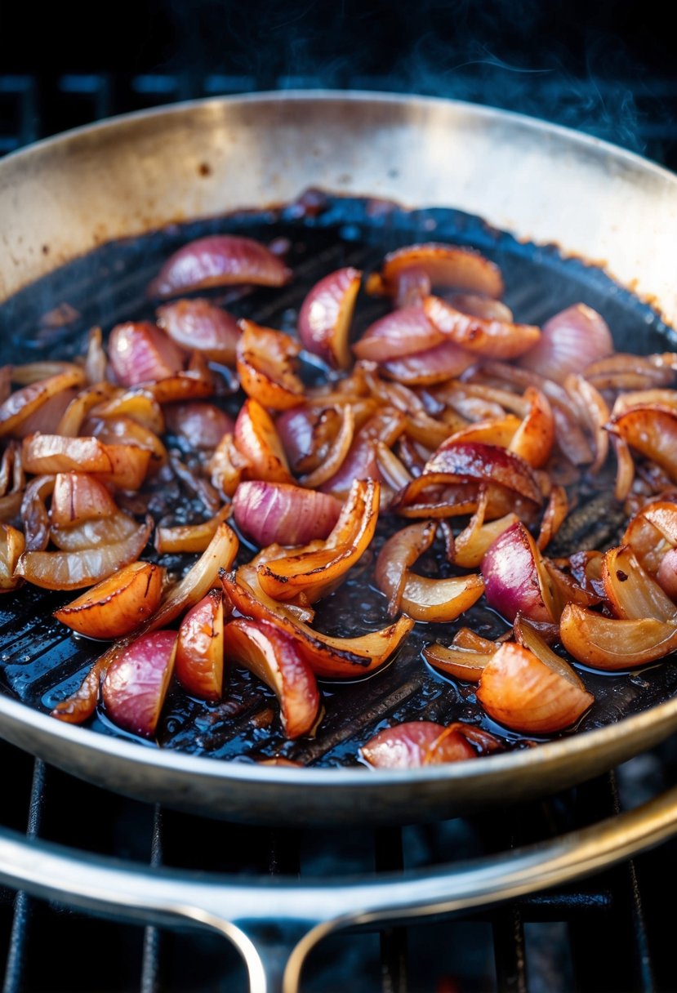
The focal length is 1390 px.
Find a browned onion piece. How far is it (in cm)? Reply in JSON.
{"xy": [219, 266], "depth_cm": 63.1}
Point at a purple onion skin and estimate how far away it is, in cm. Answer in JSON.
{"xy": [283, 513], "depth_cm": 51.8}
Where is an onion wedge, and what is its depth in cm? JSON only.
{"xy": [325, 644], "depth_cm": 46.7}
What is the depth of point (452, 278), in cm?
63.6
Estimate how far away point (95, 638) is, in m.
0.50
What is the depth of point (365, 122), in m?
0.69
